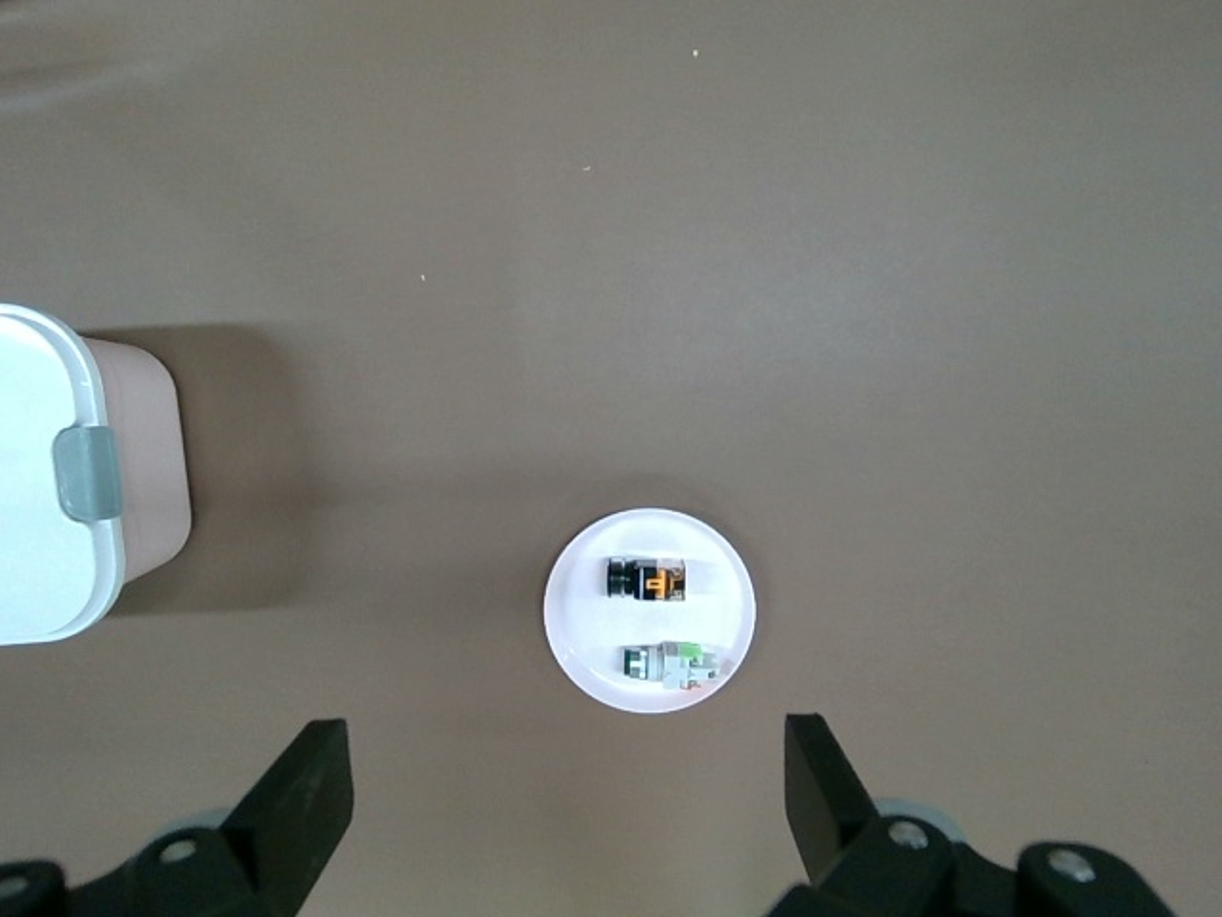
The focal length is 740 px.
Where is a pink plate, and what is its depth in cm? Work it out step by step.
Location: (583, 642)
Edge pixels: (543, 611), (755, 611)
Size in the image = 755 - 543 = 212 px
Real size: about 18.6 cm
Distance from the camera = focal length * real size / size in the image = 740 * 18.6 / 212 = 64.9 cm
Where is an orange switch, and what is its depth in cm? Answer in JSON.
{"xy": [652, 579], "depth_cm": 62.8}
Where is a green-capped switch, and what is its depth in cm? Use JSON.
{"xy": [674, 667], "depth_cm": 64.7}
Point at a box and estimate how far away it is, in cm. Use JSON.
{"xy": [48, 499], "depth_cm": 50.3}
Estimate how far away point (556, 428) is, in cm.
64.7
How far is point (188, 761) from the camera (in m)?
0.69
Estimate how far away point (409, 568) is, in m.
0.67
